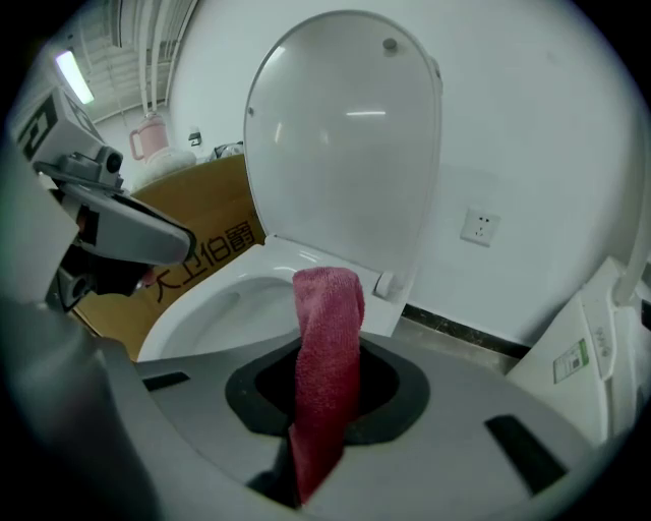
<question>depth of the white seat @ 204,306
A. 16 cm
B. 26 cm</question>
<answer>B</answer>
<question>What's the distance from my viewpoint to the red cloth @ 328,347?
A. 7 cm
B. 27 cm
C. 13 cm
D. 54 cm</question>
<answer>A</answer>
<question>In this picture, how far from the camera is the spot at pixel 288,280?
A. 28 cm
B. 42 cm</question>
<answer>A</answer>
<question>Give me the range from the camera to the spot at pixel 239,174.
A. 38 cm
B. 10 cm
C. 19 cm</question>
<answer>A</answer>
<question>How far is the red cloth @ 328,347 located from the white seat @ 204,306?
A. 3 cm
B. 15 cm
C. 32 cm
D. 7 cm</question>
<answer>C</answer>
<question>What distance is the spot at pixel 370,332 from the camera at?
A. 3 cm
B. 9 cm
C. 5 cm
D. 17 cm</question>
<answer>D</answer>
<question>I'm wondering how far the spot at pixel 372,204 is from the spot at pixel 239,174.
A. 132 cm
B. 73 cm
C. 41 cm</question>
<answer>C</answer>
